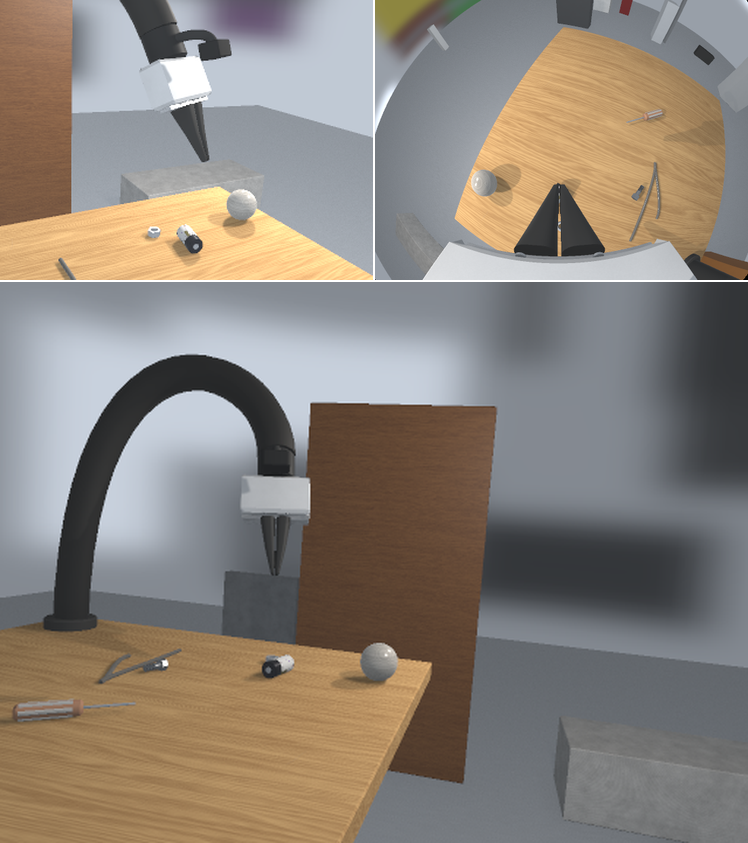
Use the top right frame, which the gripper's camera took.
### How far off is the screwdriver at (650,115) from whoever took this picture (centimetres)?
31.0 cm

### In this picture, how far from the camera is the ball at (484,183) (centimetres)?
24.3 cm

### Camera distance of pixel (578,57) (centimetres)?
39.3 cm

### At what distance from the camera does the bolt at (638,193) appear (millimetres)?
266 mm

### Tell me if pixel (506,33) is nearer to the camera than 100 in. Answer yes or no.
Yes

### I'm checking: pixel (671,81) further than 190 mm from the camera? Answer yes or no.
Yes

